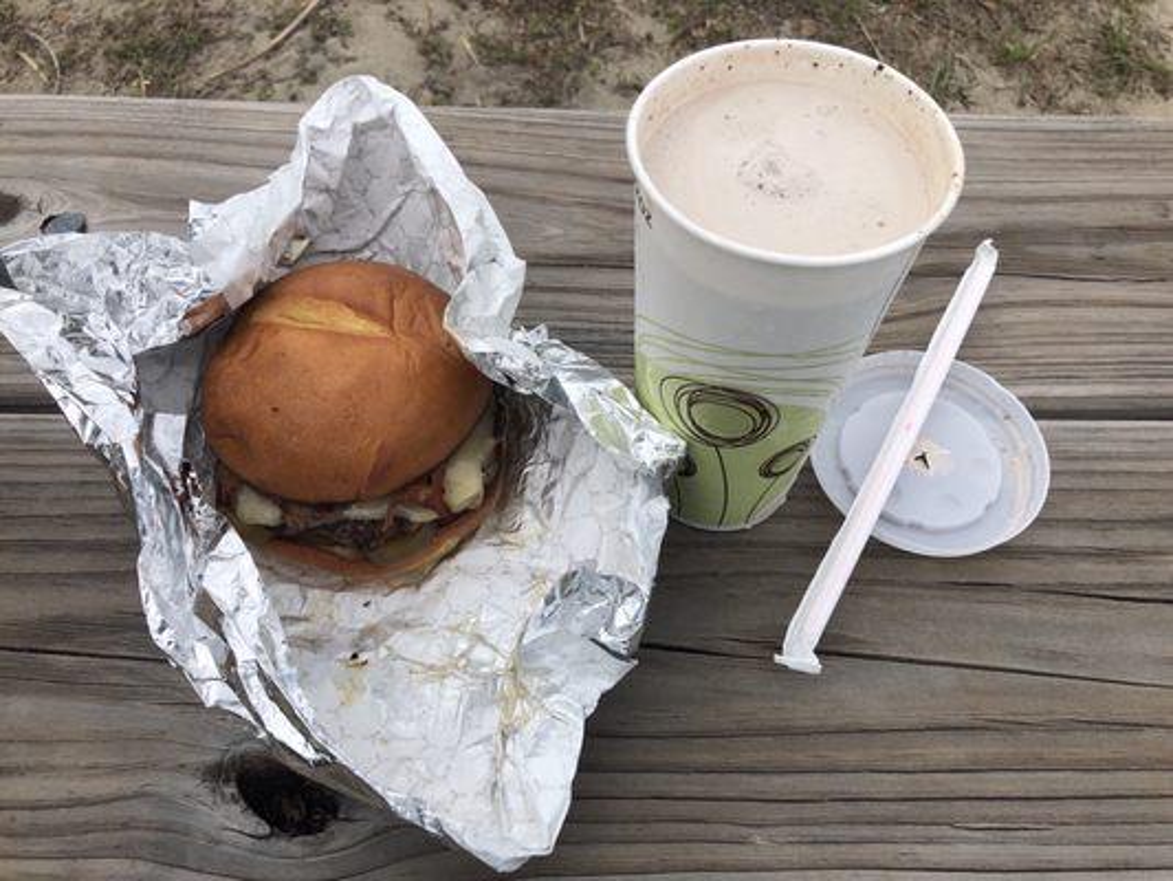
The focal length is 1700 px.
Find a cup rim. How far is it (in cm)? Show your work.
Position in the image: (784, 254)
Endpoints: (626, 131), (960, 188)
Size in the image = √((960 − 626)² + (188 − 131)²) = 339 px
Actual size ≈ 10.1 cm
Distance from the camera = focal length × actual size ÷ size in the image = 1700 × 10.1 ÷ 339 = 50.6 cm
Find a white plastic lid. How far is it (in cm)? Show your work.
Position in the image: (945, 461)
Endpoints: (828, 415), (1042, 503)
Size in the image = √((1042 − 828)² + (503 − 415)²) = 231 px
Actual size ≈ 8.8 cm
Distance from the camera = focal length × actual size ÷ size in the image = 1700 × 8.8 ÷ 231 = 64.8 cm
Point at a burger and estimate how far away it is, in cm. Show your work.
Position in the image: (351, 423)
Endpoints: (284, 276), (419, 575)
Size in the image = √((419 − 284)² + (575 − 276)²) = 328 px
Actual size ≈ 11.9 cm
Distance from the camera = focal length × actual size ÷ size in the image = 1700 × 11.9 ÷ 328 = 61.7 cm
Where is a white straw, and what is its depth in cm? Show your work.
Position in the image: (885, 470)
Endpoints: (793, 668), (991, 245)
Size in the image = √((991 − 793)² + (668 − 245)²) = 467 px
Actual size ≈ 16.8 cm
Distance from the camera = focal length × actual size ÷ size in the image = 1700 × 16.8 ÷ 467 = 61.2 cm
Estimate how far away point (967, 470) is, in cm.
64.5
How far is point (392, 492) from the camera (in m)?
0.635
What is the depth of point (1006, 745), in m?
0.590
